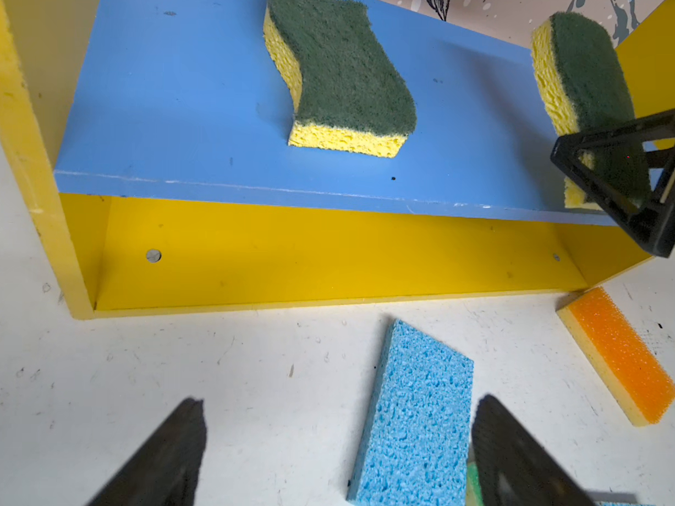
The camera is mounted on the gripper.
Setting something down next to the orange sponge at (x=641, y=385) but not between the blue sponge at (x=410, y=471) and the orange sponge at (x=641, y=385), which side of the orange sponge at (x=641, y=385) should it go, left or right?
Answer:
right
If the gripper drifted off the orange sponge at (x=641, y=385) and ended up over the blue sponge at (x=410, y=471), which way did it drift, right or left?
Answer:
left
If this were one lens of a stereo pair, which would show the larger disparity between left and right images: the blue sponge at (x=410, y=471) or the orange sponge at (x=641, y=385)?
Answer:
the blue sponge
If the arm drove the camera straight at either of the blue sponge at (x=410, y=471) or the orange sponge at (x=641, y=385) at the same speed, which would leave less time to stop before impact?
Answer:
the blue sponge
